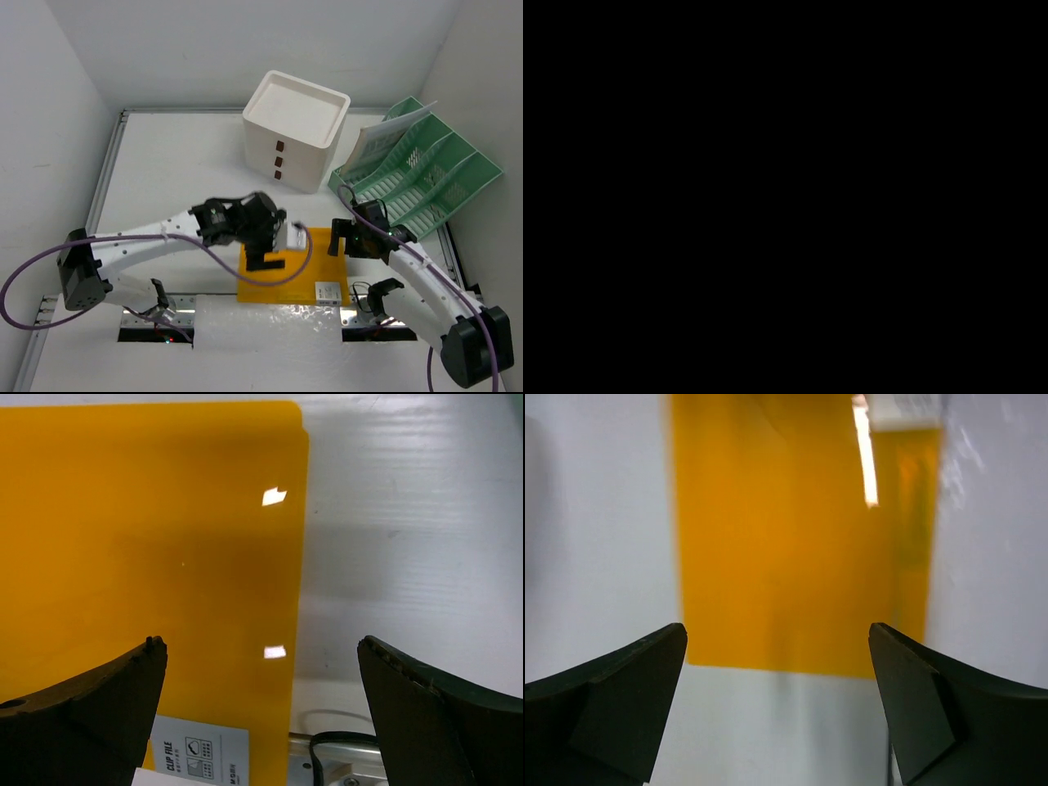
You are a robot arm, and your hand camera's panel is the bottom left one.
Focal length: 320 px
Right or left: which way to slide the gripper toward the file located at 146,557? left
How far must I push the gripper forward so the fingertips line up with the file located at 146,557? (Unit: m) 0.055
